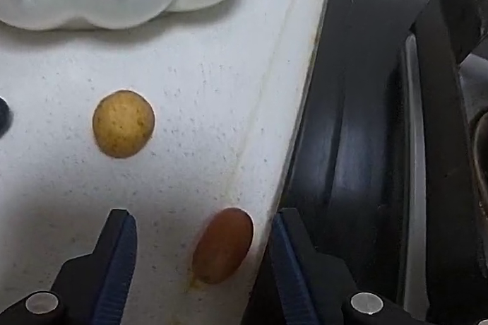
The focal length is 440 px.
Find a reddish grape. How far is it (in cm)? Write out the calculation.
Pixel: (223, 246)
Edges: (201, 287), (242, 210)
Apparent size = √((242 - 201)² + (287 - 210)²) = 87 px
Physical size ≈ 3.1 cm
Depth = focal length · physical size / apparent size = 440 · 3.1 / 87 = 15.7 cm
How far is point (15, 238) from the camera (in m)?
0.15
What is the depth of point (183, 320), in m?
0.14
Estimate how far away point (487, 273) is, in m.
0.10
